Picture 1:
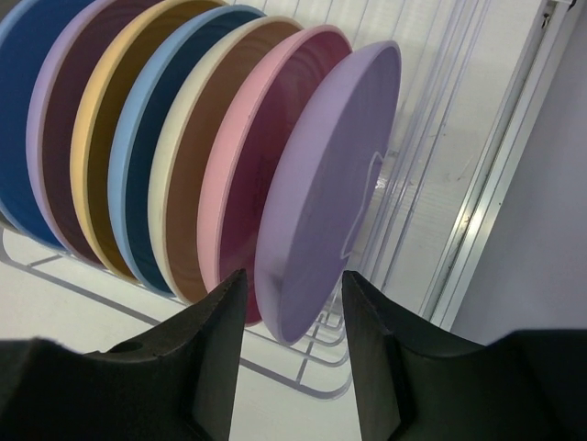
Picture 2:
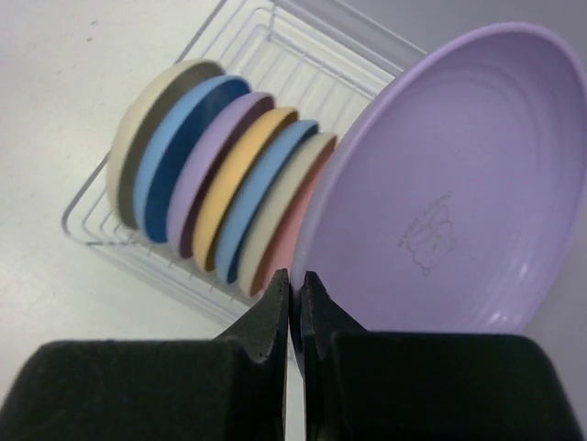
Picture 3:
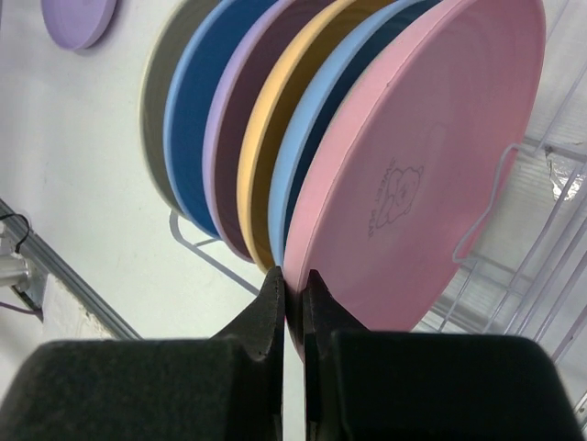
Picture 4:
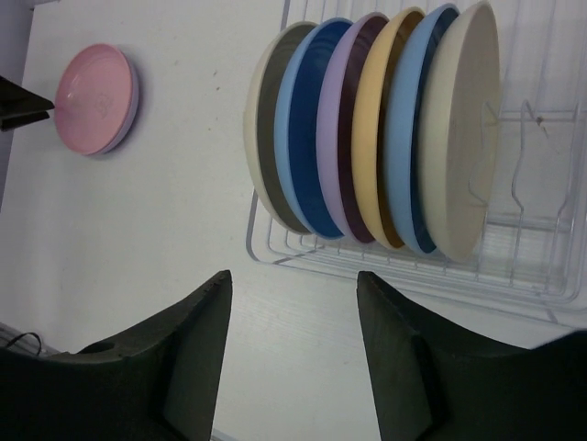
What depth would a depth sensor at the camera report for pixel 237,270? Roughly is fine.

0.50 metres.

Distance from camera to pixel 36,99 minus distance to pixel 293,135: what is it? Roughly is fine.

0.35 metres.

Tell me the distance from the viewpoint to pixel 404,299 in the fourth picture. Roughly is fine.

0.11 metres.

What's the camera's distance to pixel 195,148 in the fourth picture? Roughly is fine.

0.55 metres.

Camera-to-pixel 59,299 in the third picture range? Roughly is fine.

0.67 metres.

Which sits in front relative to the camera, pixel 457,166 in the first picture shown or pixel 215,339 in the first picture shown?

Pixel 215,339 in the first picture shown.

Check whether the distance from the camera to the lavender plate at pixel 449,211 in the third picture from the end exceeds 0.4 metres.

No.

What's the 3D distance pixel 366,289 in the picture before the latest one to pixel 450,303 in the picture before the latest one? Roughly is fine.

0.17 metres.

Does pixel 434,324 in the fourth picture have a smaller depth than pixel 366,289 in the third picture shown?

Yes.

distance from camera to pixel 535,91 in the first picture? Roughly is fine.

0.31 metres.

